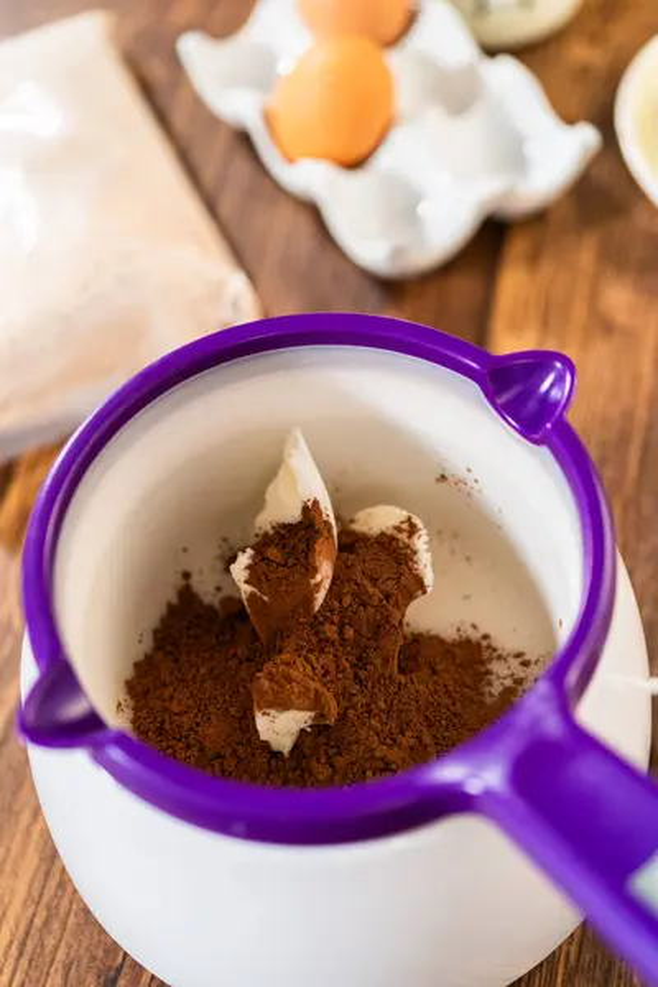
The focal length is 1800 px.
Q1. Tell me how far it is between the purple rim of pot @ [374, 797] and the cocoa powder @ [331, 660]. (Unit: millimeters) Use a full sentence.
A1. As the crow flies, the purple rim of pot @ [374, 797] to the cocoa powder @ [331, 660] is 106 mm.

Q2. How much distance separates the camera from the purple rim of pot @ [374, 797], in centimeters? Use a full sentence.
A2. The purple rim of pot @ [374, 797] appears at a camera distance of 41 cm.

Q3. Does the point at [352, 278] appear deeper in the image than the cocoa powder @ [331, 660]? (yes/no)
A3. Yes.

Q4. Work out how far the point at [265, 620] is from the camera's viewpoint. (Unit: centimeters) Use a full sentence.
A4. The point at [265, 620] sits 53 cm from the camera.

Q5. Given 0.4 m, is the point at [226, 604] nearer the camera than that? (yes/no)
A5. No.

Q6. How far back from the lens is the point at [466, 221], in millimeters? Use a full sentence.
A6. The camera is separated from the point at [466, 221] by 681 mm.

